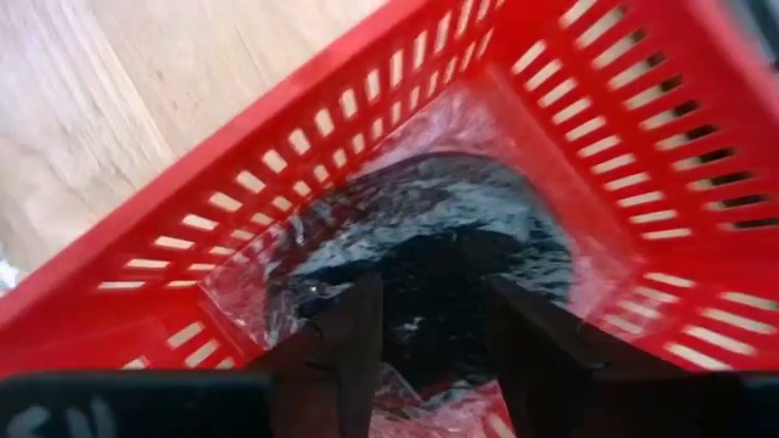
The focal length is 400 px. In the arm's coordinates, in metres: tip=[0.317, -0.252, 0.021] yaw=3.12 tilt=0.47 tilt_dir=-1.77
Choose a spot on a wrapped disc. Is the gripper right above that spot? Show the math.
Wrapped disc: at (425, 248)
Where the gripper would land: (422, 287)
Gap right in the picture ≈ 0.001 m
Gap up in the picture ≈ 0.012 m
Picture right, in the arm's axes = (cos(yaw), sin(yaw)) = (cos(3.12), sin(3.12)) = (-1.000, 0.022)
Picture up, in the arm's axes = (-sin(yaw), cos(yaw)) = (-0.022, -1.000)
Move = gap right × picture right + gap up × picture up = 0.001 × (-1.000, 0.022) + 0.012 × (-0.022, -1.000) = (-0.001, -0.012) m
Target = tip + move = (0.317, -0.252) + (-0.001, -0.012) = (0.316, -0.264) m
Distance to move = √((-0.001)² + (-0.012)²) = 0.012 m
Lined up (within 0.02 m)? 0.012 < 0.02, so yes
